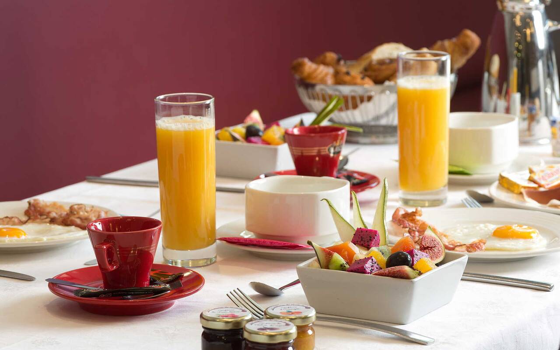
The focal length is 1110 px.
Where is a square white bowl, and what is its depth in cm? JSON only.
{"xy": [381, 292], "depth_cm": 86.6}
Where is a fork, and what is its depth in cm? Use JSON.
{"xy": [360, 323], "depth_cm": 86.8}
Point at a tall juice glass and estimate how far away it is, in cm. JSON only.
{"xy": [187, 177], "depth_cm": 102.6}
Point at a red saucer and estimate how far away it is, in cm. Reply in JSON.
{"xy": [121, 304], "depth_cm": 88.5}
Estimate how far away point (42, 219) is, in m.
1.14
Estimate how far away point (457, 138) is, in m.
1.40
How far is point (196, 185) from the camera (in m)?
1.03
